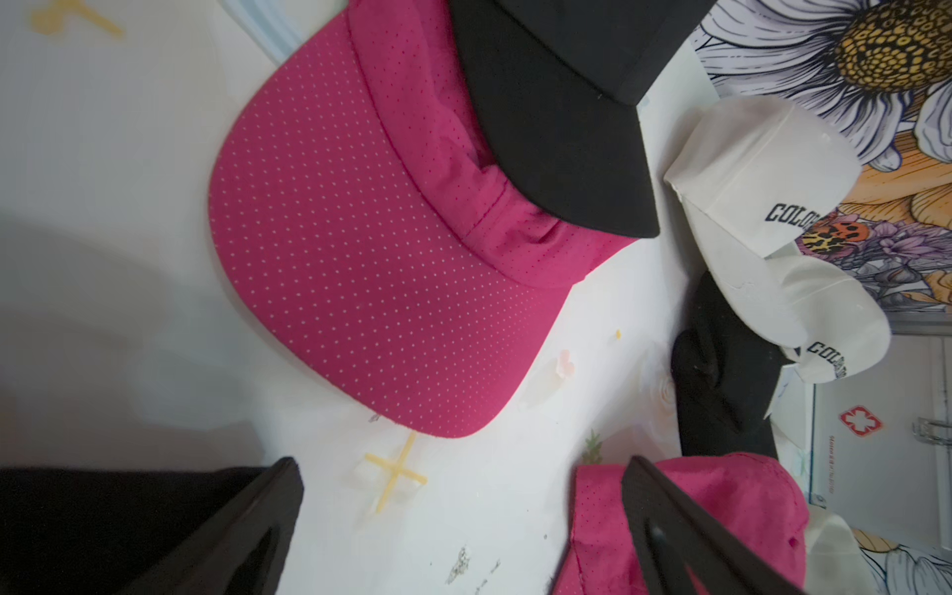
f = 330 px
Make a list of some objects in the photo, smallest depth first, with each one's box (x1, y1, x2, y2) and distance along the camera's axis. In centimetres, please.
1. pink cap: [209, 0, 632, 437]; 13.0 cm
2. black cap: [450, 0, 714, 238]; 17.8 cm
3. pink cloth: [553, 454, 809, 595]; 18.5 cm
4. white cap: [665, 96, 861, 347]; 25.8 cm
5. black cloth: [671, 273, 789, 458]; 25.9 cm
6. white cap: [766, 255, 891, 383]; 38.8 cm

